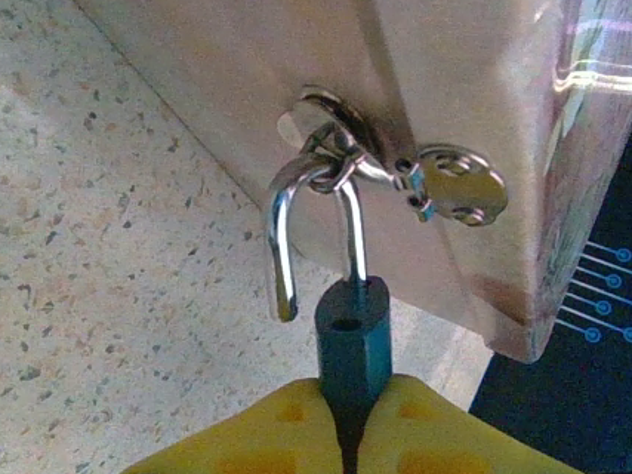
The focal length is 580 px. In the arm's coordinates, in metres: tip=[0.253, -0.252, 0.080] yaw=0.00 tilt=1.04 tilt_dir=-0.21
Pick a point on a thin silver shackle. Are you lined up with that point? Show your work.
Thin silver shackle: pixel (283, 243)
Spot straight below the gripper: (70, 263)
Offset right in the image ≈ 0.005 m
Offset up in the image ≈ 0.026 m
Image right, in the arm's axes = (cos(yaw), sin(yaw)) = (cos(0.00), sin(0.00)) = (1.000, 0.000)
Image up, in the arm's axes = (-sin(yaw), cos(yaw)) = (0.000, 1.000)
Move = offset right × image right + offset up × image up = 0.005 × (1.000, 0.000) + 0.026 × (0.000, 1.000) = (0.005, 0.026) m
New position = tip + move = (0.253, -0.252) + (0.005, 0.026) = (0.258, -0.226) m
Distance to move = √(0.005² + 0.026²) = 0.026 m
Lined up (within 0.02 m)? 0.026 ≥ 0.02, so no
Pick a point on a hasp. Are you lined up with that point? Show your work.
Hasp: pixel (339, 139)
Spot straight below the gripper: (70, 263)
Offset right in the image ≈ 0.019 m
Offset up in the image ≈ 0.038 m
Image right, in the arm's axes = (cos(yaw), sin(yaw)) = (cos(0.00), sin(0.00)) = (1.000, 0.000)
Image up, in the arm's axes = (-sin(yaw), cos(yaw)) = (0.000, 1.000)
Move = offset right × image right + offset up × image up = 0.019 × (1.000, 0.000) + 0.038 × (0.000, 1.000) = (0.019, 0.038) m
New position = tip + move = (0.253, -0.252) + (0.019, 0.038) = (0.272, -0.214) m
Distance to move = √(0.019² + 0.038²) = 0.042 m
Lined up (within 0.02 m)? 0.042 ≥ 0.02, so no
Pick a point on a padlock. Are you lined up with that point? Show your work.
Padlock: pixel (354, 339)
Spot straight below the gripper: (70, 263)
Offset right in the image ≈ 0.000 m
Offset up in the image ≈ 0.019 m, after correcting for the viewing angle (in raw pixels, the point is below the landing spot)
Image right, in the arm's axes = (cos(yaw), sin(yaw)) = (cos(0.00), sin(0.00)) = (1.000, 0.000)
Image up, in the arm's axes = (-sin(yaw), cos(yaw)) = (0.000, 1.000)
Move = offset right × image right + offset up × image up = 0.000 × (1.000, 0.000) + 0.019 × (0.000, 1.000) = (0.000, 0.019) m
New position = tip + move = (0.253, -0.252) + (0.000, 0.019) = (0.253, -0.233) m
Distance to move = √(0.000² + 0.019²) = 0.019 m
Lined up (within 0.02 m)? 0.019 < 0.02, so yes
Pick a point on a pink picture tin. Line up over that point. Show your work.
Pink picture tin: pixel (461, 14)
Spot straight below the gripper: (70, 263)
Offset right in the image ≈ 0.011 m
Offset up in the image ≈ 0.063 m
Image right, in the arm's axes = (cos(yaw), sin(yaw)) = (cos(0.00), sin(0.00)) = (1.000, 0.000)
Image up, in the arm's axes = (-sin(yaw), cos(yaw)) = (0.000, 1.000)
Move = offset right × image right + offset up × image up = 0.011 × (1.000, 0.000) + 0.063 × (0.000, 1.000) = (0.011, 0.063) m
New position = tip + move = (0.253, -0.252) + (0.011, 0.063) = (0.264, -0.189) m
Distance to move = √(0.011² + 0.063²) = 0.064 m
Lined up to begin with (within 0.02 m)? 0.064 ≥ 0.02, so no
